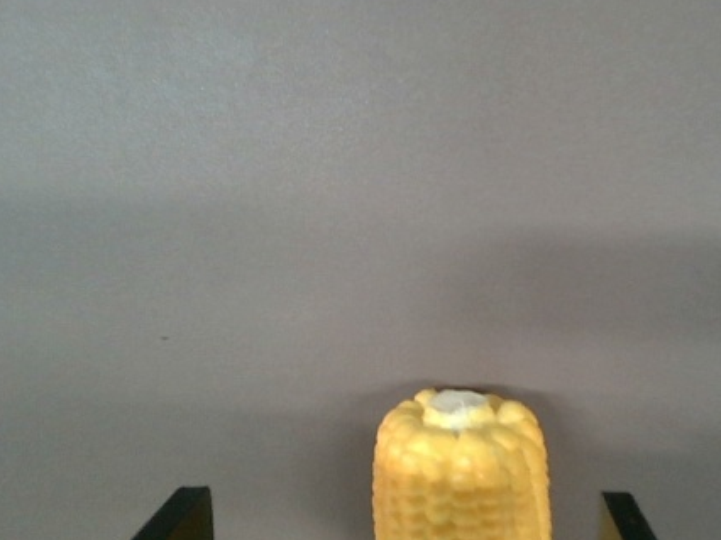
<question>Left/right offset of the corn near (459, 493) with respect to the end effector, in inches?</question>
<answer>Roughly 0.5 inches to the right for the corn near (459, 493).</answer>
<question>How far forward of the tool tip is the corn near (459, 493), along the tool axis, in inches?</question>
<answer>Close to 0.3 inches.</answer>
